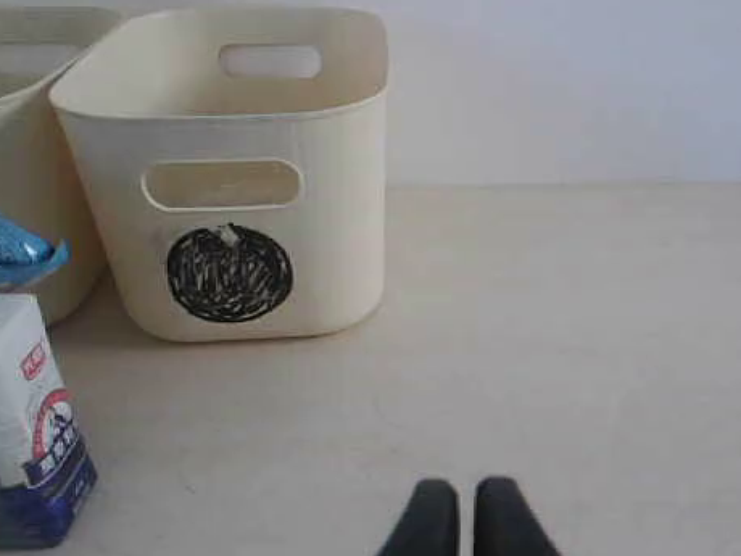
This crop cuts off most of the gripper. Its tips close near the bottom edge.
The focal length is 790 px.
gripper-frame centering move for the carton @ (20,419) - 17.8 cm left, then 7.5 cm down.
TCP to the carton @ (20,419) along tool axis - 18.4 cm.
